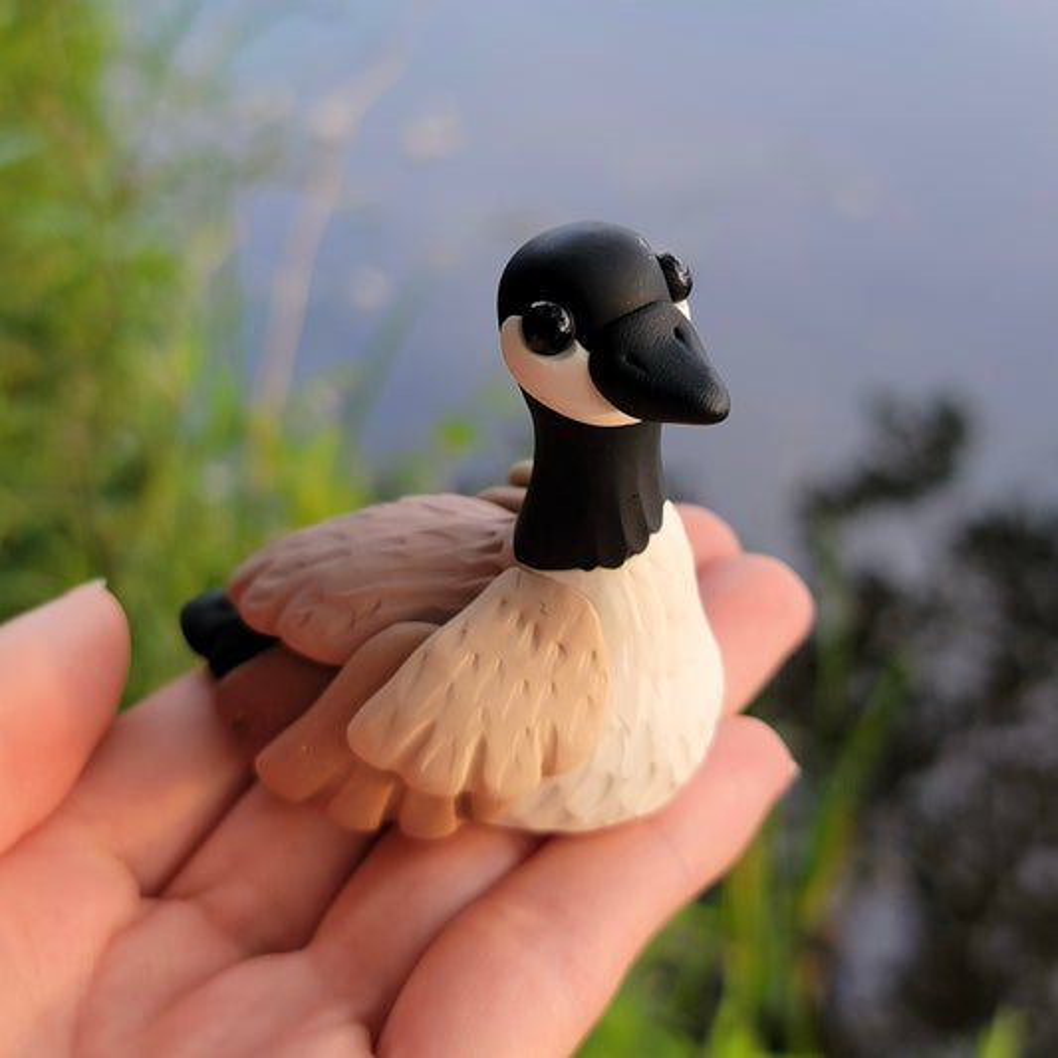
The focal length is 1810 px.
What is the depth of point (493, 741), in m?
0.200
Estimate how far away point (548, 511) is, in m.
0.205
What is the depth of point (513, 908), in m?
0.209
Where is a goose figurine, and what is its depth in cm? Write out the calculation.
Pixel: (509, 586)
Edges: (378, 824), (687, 270)
Apparent size = sqrt((687 - 378)**2 + (824 - 270)**2) = 634 px
Actual size ~ 7.2 cm
Depth = focal length * actual size / apparent size = 1810 * 7.2 / 634 = 20.6 cm
